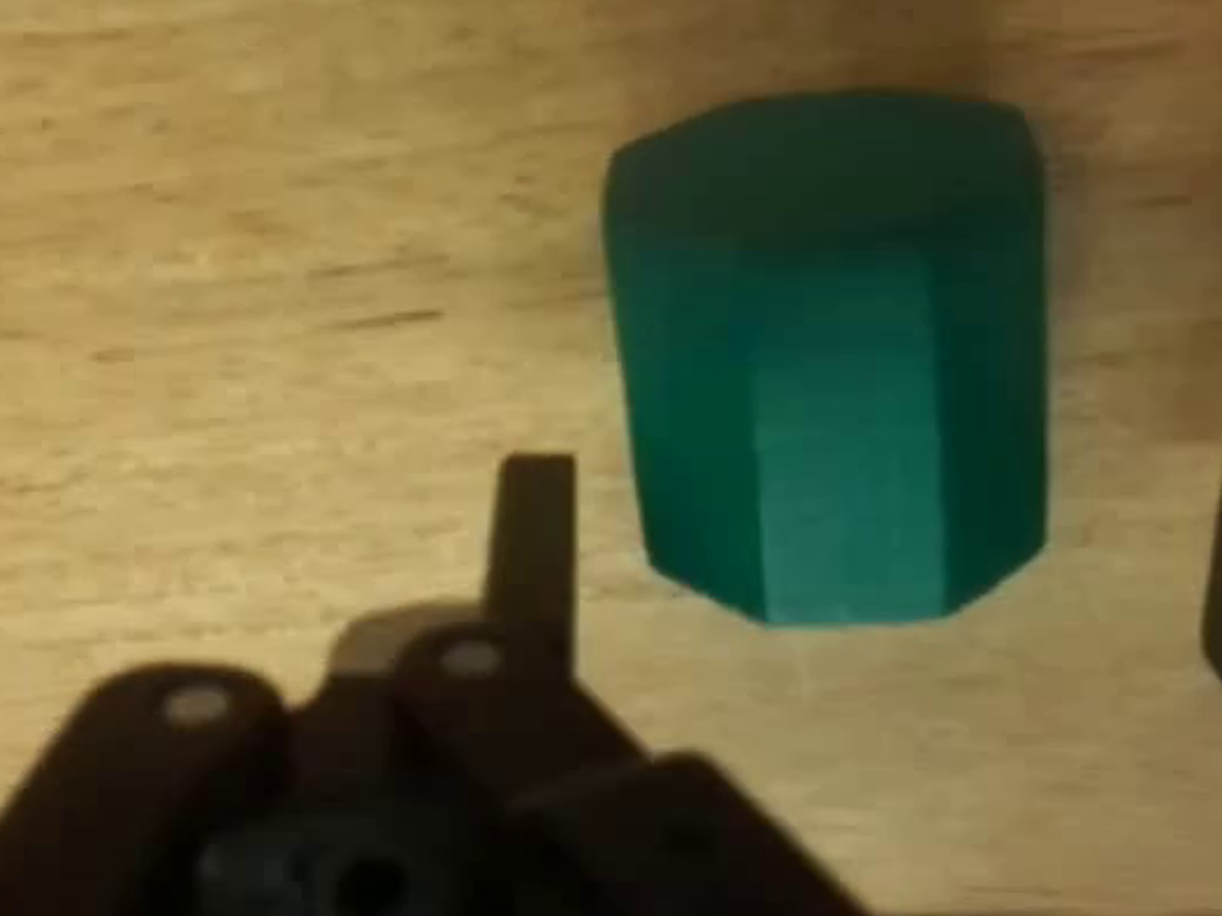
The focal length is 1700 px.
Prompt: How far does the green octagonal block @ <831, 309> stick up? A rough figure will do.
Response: ~4 cm

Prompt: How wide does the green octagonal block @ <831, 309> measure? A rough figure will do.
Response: ~4 cm

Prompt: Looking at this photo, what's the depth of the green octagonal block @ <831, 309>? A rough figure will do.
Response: ~14 cm

